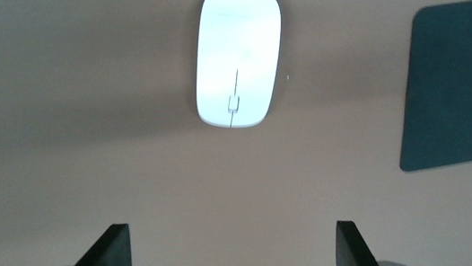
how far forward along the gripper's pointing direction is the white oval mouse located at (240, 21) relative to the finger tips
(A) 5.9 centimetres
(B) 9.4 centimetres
B
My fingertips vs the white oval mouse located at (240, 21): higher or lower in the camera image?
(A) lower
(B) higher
A
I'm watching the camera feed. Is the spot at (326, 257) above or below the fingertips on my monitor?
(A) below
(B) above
A
